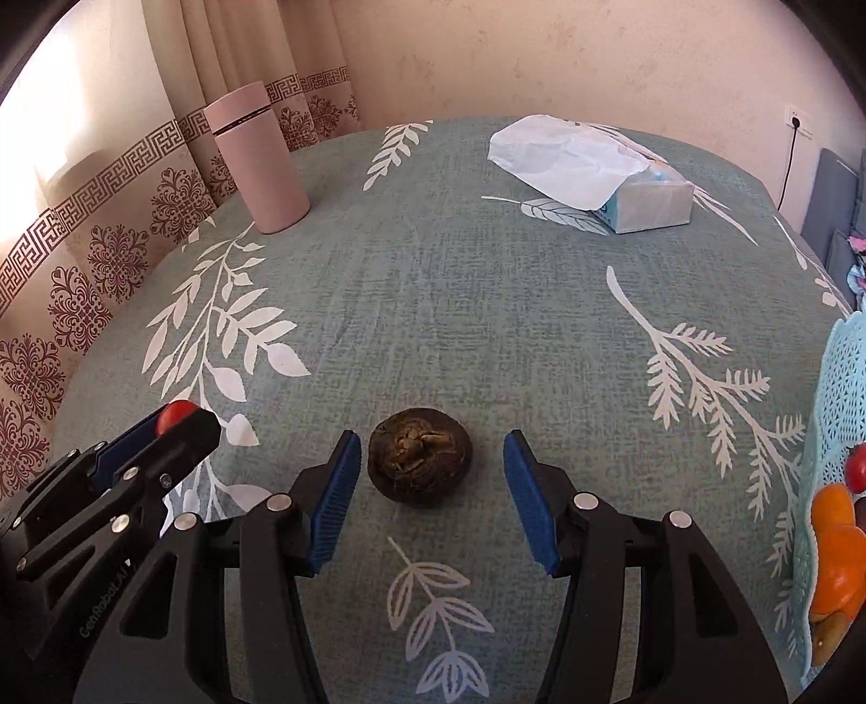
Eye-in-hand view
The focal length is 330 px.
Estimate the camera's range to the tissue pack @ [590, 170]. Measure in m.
0.185 m
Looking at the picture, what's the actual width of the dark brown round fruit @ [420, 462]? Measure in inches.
1.6 in
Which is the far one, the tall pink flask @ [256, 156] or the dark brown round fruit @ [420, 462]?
the tall pink flask
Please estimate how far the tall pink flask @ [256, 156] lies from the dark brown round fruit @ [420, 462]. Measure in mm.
302 mm
